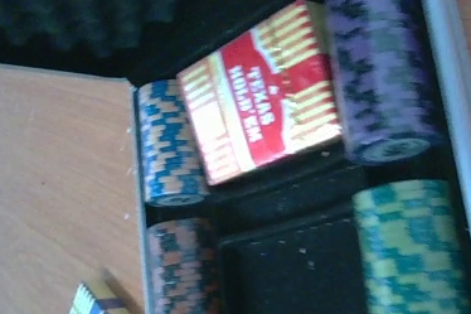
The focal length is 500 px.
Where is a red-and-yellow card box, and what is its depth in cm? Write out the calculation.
Position in the image: (260, 96)
Edge pixels: (242, 35), (288, 155)
Apparent size = sqrt((288 - 242)**2 + (155 - 35)**2) = 129 px
Physical size ~ 6.4 cm
Distance = focal length * physical size / apparent size = 500 * 6.4 / 129 = 24.8 cm
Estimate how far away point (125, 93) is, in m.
0.382
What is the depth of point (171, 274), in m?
0.266
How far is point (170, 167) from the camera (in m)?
0.276
